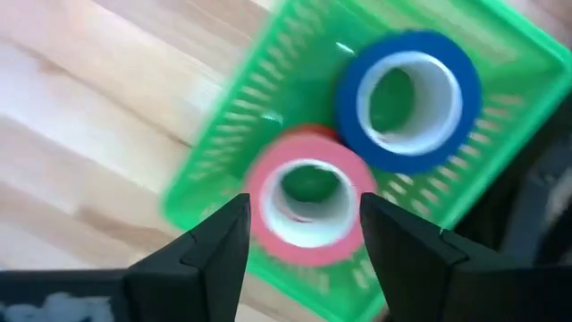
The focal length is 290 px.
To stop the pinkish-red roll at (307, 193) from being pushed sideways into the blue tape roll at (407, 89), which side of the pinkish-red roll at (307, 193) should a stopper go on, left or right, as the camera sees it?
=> right
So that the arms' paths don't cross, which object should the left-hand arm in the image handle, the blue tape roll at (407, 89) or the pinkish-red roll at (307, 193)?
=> the pinkish-red roll
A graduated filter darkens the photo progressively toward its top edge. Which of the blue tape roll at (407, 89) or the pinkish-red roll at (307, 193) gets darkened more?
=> the blue tape roll
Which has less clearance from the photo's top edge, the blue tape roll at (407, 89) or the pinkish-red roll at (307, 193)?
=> the blue tape roll
